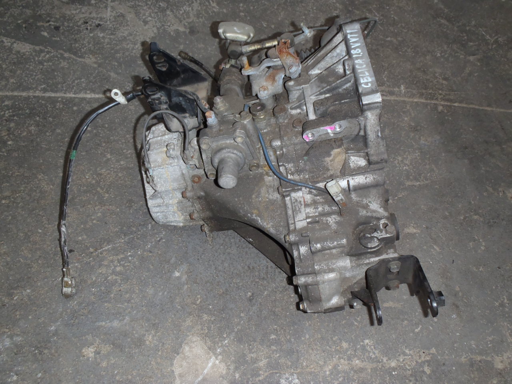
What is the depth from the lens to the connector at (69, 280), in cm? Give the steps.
Edge pixels: (68, 266), (68, 297)
Real size across the view ~ 5.9 cm
Apparent size = 297 - 266 = 31 px
Focal length ~ 410 px
Distance from the camera = focal length * real size / apparent size = 410 * 5.9 / 31 = 78.0 cm
